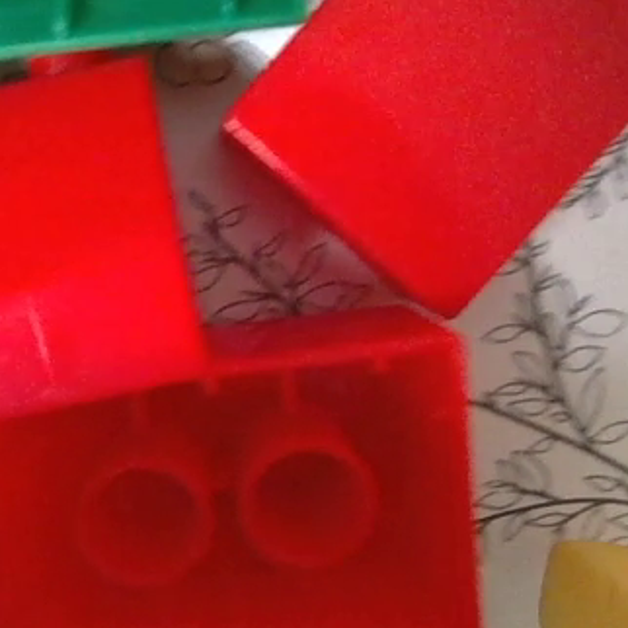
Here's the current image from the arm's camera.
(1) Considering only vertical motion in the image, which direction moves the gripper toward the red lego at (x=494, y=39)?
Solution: up
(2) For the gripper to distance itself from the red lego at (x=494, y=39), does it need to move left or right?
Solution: left
